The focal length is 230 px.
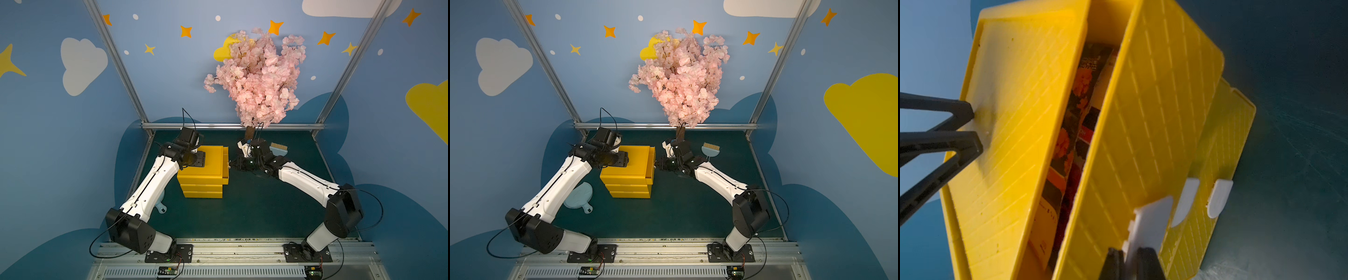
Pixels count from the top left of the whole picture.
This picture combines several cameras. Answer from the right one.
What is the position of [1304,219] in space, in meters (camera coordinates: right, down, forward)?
(0.163, 0.067, 0.212)

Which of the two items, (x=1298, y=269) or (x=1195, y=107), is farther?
(x=1298, y=269)

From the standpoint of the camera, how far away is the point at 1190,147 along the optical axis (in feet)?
0.406

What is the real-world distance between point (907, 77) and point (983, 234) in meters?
0.513

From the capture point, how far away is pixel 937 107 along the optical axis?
0.191 m

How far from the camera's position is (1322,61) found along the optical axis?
21.8 centimetres

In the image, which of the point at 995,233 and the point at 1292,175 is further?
the point at 1292,175

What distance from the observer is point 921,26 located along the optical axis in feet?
1.499

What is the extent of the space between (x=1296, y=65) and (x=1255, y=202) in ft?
0.443

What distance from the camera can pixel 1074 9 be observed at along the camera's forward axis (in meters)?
0.098

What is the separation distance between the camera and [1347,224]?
0.193 meters

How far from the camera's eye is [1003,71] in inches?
6.45

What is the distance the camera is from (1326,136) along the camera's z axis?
20.9 cm

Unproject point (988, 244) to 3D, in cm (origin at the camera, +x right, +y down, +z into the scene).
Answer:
(-7.9, 5.6, 13.4)

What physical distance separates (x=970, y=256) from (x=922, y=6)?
52.7 cm

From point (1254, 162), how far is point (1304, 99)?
72 millimetres

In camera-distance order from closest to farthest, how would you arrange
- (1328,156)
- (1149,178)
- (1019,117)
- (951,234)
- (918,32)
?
(1149,178)
(1019,117)
(951,234)
(1328,156)
(918,32)
